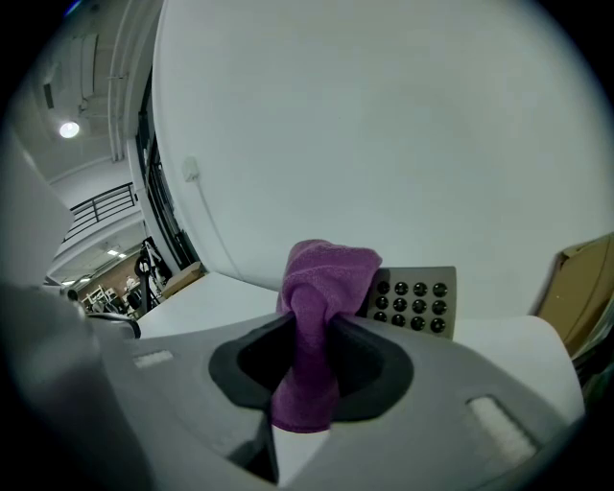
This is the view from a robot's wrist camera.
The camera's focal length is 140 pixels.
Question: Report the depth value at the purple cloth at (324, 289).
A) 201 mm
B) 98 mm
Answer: B)

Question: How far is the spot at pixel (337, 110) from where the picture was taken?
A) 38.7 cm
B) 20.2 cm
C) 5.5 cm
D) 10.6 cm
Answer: B)

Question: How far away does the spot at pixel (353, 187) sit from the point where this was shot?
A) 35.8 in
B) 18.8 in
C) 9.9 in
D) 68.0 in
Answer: C)

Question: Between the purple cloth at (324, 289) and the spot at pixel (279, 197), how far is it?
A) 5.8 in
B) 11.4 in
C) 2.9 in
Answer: B)

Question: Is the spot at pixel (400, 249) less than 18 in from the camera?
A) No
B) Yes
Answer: B)

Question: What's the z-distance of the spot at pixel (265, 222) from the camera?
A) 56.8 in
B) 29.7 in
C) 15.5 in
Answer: C)

